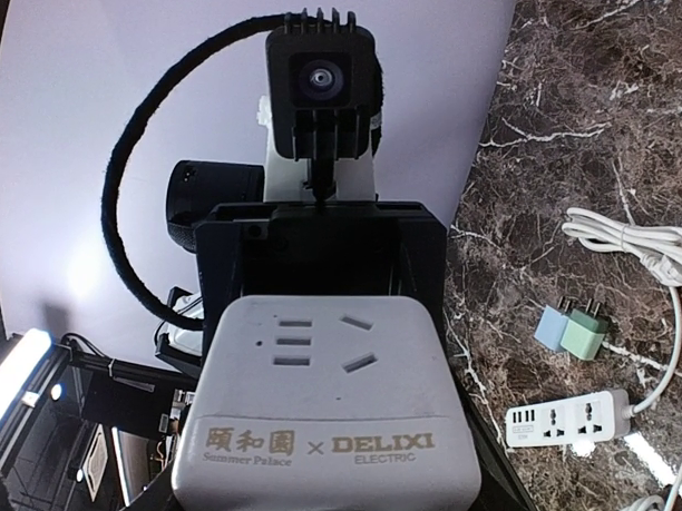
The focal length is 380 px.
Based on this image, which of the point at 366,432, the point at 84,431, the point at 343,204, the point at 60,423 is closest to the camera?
the point at 366,432

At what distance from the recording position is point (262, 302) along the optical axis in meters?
0.097

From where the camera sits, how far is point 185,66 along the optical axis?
12.2 cm

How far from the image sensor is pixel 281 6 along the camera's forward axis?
0.544 metres

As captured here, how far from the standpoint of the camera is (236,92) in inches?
23.17

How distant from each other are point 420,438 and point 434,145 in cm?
68.5

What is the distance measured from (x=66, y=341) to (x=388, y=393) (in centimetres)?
90.0

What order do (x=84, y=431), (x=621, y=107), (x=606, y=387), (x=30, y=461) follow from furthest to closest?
(x=84, y=431) > (x=30, y=461) > (x=621, y=107) > (x=606, y=387)

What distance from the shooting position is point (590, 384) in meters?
0.336

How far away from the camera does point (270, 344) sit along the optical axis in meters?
0.082

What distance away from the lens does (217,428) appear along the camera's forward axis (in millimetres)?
61

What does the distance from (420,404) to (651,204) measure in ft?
1.270

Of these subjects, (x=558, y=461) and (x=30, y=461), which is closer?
(x=558, y=461)

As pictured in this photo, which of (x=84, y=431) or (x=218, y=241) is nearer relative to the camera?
(x=218, y=241)

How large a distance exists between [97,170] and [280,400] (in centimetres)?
69.9

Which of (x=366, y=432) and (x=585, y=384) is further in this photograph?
(x=585, y=384)

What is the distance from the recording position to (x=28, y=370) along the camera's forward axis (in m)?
0.549

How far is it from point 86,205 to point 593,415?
0.828 metres

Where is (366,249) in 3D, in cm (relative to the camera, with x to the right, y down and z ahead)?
(1.0, -0.2, 15.8)

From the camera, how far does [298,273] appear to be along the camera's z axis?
0.533 feet

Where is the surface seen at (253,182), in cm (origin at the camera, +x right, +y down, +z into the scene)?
(-5.4, -4.5, 22.9)

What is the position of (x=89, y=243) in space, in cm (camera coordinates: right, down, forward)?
(-48.9, -2.5, 63.4)

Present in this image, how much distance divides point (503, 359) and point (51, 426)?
17.512ft
